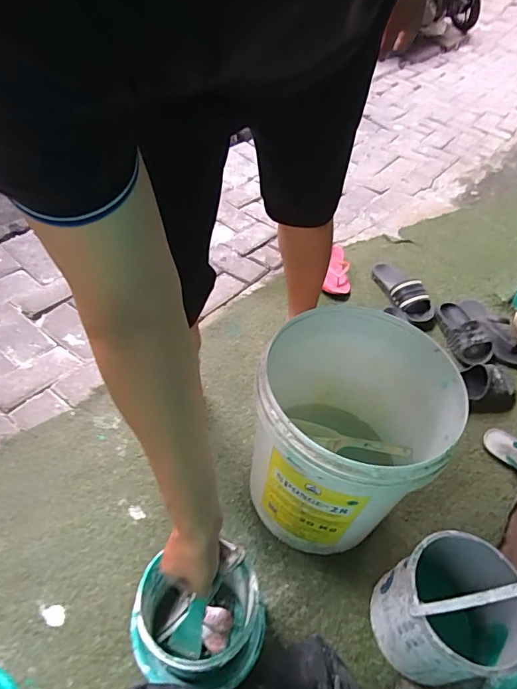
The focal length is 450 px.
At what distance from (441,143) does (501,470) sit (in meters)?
2.150

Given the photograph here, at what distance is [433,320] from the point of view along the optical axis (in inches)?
53.12

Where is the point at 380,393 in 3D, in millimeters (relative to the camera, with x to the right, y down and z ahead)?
(233, 95, 867)

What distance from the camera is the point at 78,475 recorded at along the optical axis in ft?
2.982

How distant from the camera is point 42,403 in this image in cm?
103.2

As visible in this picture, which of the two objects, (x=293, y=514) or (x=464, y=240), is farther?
(x=464, y=240)

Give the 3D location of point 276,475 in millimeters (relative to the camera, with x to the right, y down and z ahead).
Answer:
(28, 205, 710)

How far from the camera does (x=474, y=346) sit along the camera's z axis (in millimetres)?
1256

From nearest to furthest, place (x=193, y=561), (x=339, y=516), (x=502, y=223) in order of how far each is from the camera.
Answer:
1. (x=193, y=561)
2. (x=339, y=516)
3. (x=502, y=223)

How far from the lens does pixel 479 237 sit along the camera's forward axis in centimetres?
186.2

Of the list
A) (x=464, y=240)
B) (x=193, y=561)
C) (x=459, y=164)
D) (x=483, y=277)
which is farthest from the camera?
(x=459, y=164)

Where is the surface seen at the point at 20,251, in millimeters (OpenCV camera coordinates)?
(-719, -281, 1367)

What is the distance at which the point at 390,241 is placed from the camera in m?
1.645

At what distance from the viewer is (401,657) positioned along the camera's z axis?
0.708 metres

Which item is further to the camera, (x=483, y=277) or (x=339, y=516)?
(x=483, y=277)

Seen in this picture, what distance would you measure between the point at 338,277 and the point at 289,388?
1.913 ft

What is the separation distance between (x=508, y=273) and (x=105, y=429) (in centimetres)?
144.5

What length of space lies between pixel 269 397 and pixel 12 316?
2.948 feet

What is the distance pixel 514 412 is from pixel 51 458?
1.098 m

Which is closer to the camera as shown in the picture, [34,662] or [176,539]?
[176,539]

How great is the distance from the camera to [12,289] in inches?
50.35

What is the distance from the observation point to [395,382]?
828mm

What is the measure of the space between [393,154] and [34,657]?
2481 millimetres
